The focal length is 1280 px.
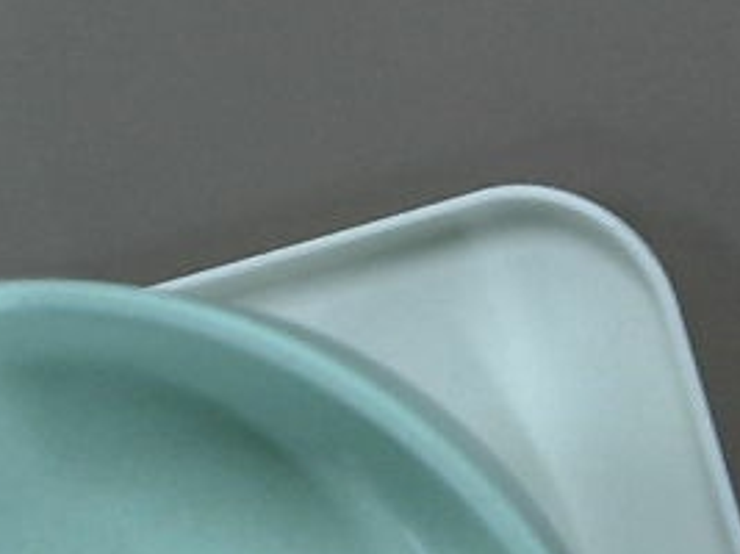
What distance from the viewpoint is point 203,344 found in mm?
221

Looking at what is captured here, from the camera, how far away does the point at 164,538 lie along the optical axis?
22.6 cm

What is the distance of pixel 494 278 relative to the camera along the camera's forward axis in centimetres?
28.9

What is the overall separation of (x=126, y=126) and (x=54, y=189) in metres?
0.028

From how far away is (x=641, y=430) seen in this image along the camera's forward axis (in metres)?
0.280

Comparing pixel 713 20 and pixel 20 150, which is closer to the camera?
pixel 713 20

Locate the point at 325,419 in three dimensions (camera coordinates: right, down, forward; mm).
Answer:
(-7, 25, 231)

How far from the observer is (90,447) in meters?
0.225

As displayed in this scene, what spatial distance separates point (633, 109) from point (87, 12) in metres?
0.142

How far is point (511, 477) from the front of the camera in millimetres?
269

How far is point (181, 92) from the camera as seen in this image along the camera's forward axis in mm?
319

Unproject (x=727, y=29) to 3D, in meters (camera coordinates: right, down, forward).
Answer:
(0.075, -0.052, 0.260)

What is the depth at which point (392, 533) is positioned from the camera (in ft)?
0.754

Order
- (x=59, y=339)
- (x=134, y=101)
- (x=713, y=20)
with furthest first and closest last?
(x=134, y=101) → (x=713, y=20) → (x=59, y=339)

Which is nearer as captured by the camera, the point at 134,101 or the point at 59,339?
the point at 59,339

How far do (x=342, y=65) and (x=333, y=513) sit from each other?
0.114 m

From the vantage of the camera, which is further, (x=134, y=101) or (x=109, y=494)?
(x=134, y=101)

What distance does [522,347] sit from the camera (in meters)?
0.289

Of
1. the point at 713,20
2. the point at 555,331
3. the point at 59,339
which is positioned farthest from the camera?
the point at 555,331

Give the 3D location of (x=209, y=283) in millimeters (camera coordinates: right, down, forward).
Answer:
(-38, 1, 314)

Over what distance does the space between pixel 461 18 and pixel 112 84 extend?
9.4 centimetres

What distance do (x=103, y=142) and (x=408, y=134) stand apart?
8.3 cm

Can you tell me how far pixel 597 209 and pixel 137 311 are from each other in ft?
0.335
